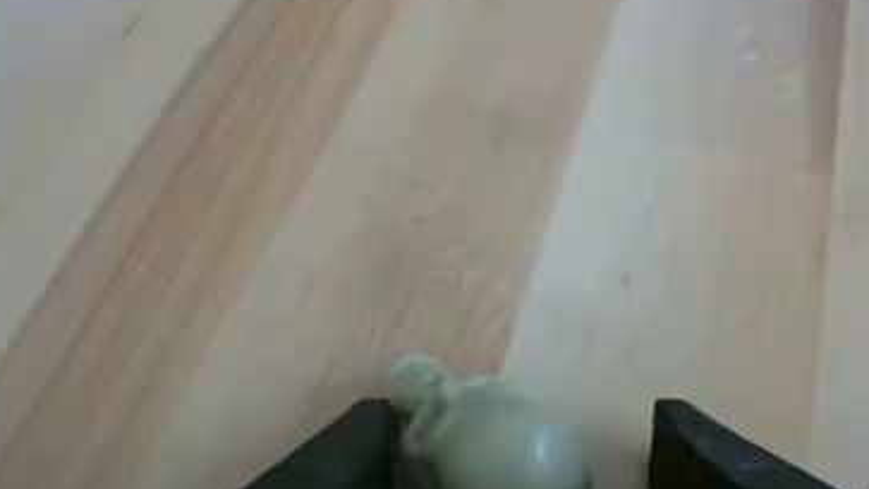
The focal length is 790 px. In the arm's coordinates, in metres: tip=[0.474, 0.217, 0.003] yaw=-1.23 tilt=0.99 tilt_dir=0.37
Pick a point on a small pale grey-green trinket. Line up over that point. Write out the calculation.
Small pale grey-green trinket: pixel (499, 475)
Spot straight below the gripper: (536, 447)
Offset right in the picture: about -0.006 m
Offset up in the picture: about -0.010 m
Picture right, in the arm's axes = (cos(yaw), sin(yaw)) = (cos(-1.23), sin(-1.23)) = (0.334, -0.942)
Picture up, in the arm's axes = (-sin(yaw), cos(yaw)) = (0.942, 0.334)
Move = offset right * picture right + offset up * picture up = -0.006 * (0.334, -0.942) + (-0.010) * (0.942, 0.334) = (-0.011, 0.002) m
Goal = tip + move = (0.474, 0.217) + (-0.011, 0.002) = (0.463, 0.219) m
Length of the move = sqrt((-0.011)^2 + 0.002^2) = 0.011 m
Lined up to begin with (within 0.02 m)? 0.011 < 0.02, so yes
